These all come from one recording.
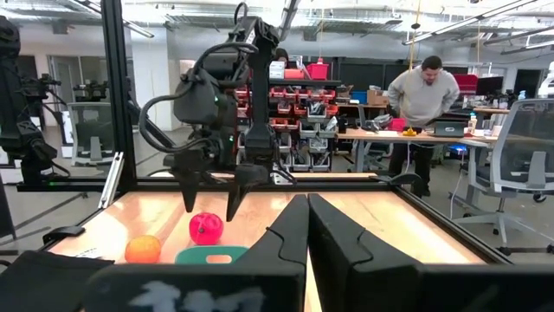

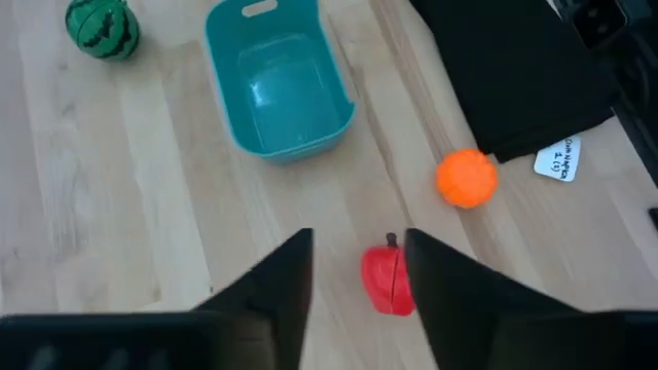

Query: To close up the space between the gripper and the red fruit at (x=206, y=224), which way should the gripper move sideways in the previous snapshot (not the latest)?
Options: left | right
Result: left
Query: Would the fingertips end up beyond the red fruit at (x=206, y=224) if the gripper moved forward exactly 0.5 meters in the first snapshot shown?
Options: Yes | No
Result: Yes
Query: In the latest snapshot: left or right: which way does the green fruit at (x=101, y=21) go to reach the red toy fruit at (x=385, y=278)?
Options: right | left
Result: right
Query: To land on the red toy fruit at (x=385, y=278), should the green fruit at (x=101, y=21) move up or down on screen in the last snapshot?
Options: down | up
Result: down
